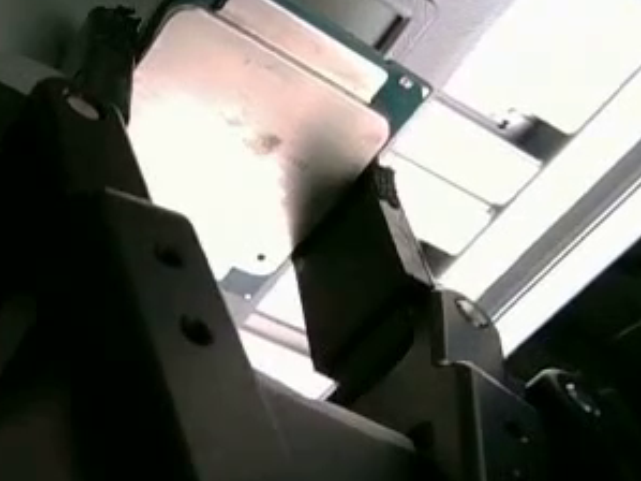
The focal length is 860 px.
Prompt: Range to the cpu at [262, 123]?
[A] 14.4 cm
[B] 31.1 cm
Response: [A]

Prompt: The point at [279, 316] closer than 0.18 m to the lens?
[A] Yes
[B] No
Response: [B]

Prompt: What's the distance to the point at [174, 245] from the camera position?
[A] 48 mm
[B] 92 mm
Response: [B]

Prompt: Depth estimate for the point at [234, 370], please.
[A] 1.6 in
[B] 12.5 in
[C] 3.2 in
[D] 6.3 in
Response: [C]

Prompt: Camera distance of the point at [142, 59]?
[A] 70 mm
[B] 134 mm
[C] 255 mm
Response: [B]

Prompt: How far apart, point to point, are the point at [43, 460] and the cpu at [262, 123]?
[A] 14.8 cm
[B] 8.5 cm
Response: [B]

